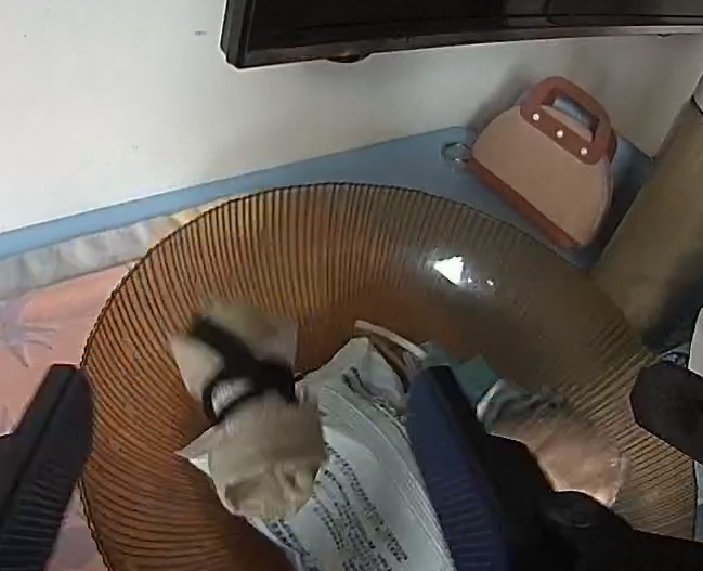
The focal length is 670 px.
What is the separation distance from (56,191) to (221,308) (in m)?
0.147

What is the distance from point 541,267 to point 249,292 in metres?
0.152

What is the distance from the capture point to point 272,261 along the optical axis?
1.053 ft

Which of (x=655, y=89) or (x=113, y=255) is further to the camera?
(x=655, y=89)

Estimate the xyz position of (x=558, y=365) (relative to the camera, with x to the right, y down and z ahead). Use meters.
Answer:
(0.108, 0.043, 0.335)

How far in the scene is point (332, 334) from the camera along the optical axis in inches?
13.70

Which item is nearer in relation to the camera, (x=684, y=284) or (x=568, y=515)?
(x=568, y=515)

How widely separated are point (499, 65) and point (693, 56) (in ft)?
1.640

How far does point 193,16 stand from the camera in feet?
1.105

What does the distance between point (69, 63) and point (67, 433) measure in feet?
0.896

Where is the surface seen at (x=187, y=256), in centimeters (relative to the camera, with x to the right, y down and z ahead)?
(-7.2, -1.2, 28.6)

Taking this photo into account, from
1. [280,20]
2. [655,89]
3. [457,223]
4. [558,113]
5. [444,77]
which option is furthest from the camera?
[655,89]

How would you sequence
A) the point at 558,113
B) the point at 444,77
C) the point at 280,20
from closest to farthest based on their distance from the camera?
the point at 280,20 → the point at 558,113 → the point at 444,77

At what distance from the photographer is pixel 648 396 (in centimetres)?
16.0

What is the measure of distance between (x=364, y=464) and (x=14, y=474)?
158 millimetres

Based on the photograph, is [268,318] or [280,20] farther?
[268,318]

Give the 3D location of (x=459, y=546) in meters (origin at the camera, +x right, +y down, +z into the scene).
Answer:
(0.018, 0.040, 0.097)

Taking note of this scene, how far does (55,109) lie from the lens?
32.4 cm

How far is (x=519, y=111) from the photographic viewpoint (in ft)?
1.604

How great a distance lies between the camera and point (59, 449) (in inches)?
3.68

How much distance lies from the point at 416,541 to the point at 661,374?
109 millimetres

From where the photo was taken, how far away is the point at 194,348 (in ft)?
0.909

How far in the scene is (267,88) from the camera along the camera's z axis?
1.338ft
